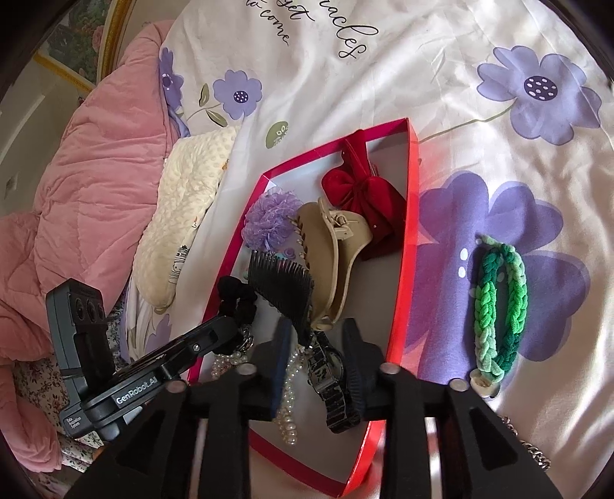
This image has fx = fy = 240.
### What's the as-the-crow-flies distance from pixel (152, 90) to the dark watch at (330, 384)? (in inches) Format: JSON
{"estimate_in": 30.5}

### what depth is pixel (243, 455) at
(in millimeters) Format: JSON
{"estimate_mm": 45}

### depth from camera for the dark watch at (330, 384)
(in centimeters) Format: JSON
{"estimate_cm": 13.4}

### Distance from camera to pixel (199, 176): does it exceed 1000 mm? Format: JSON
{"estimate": false}

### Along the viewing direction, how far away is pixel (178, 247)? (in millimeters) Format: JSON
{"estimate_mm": 409}

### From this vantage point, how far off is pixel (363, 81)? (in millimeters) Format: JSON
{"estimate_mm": 239}

